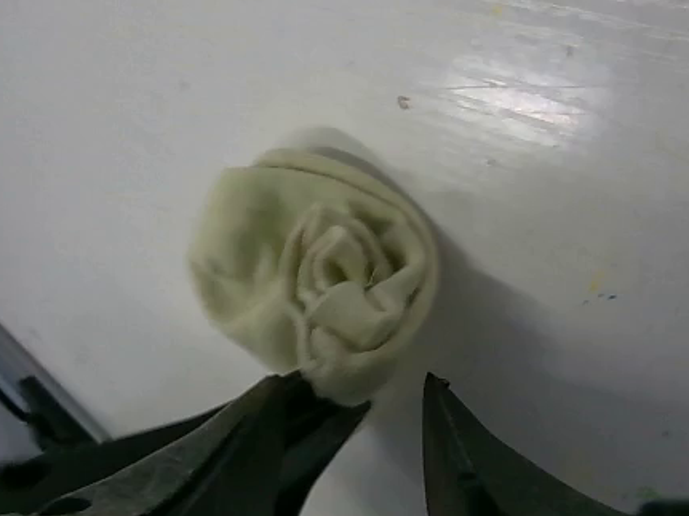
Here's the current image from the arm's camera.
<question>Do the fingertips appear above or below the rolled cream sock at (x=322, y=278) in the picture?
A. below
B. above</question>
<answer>A</answer>
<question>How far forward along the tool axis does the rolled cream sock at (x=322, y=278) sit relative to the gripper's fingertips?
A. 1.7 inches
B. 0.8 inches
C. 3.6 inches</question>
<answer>B</answer>
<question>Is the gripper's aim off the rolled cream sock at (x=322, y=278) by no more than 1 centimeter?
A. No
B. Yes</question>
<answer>A</answer>
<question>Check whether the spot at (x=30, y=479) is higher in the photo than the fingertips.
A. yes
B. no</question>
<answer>B</answer>
